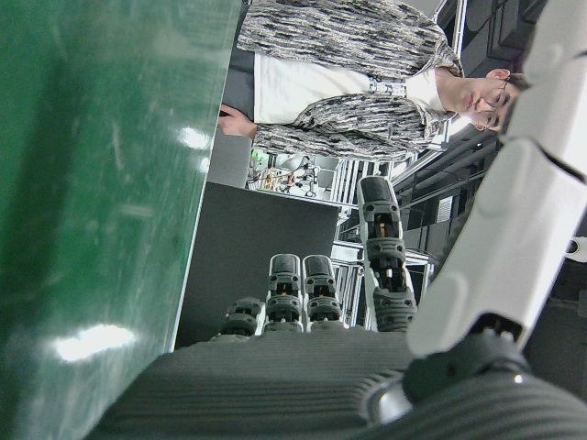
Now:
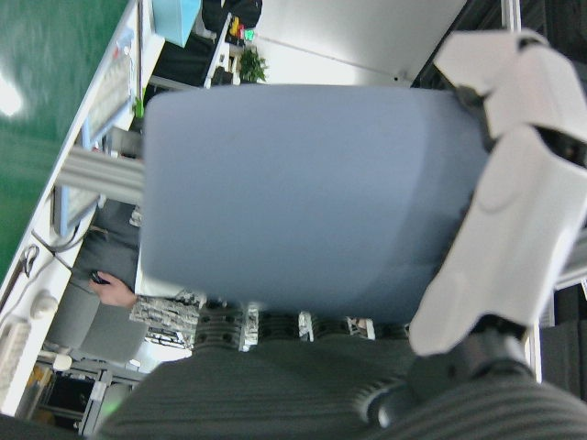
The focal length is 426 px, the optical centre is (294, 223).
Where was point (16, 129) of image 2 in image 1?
out of view
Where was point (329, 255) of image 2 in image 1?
out of view
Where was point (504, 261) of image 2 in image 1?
moved
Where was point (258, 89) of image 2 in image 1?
out of view
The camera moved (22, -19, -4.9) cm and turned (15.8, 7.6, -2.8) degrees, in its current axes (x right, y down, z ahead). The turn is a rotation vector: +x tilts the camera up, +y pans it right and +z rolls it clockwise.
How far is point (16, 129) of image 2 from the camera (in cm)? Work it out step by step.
Match in image 1: out of view, so can't triangulate
Estimated depth ≈ 33.7 cm
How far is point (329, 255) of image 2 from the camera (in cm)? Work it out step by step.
Match in image 1: out of view, so can't triangulate
Estimated depth ≈ 11.6 cm
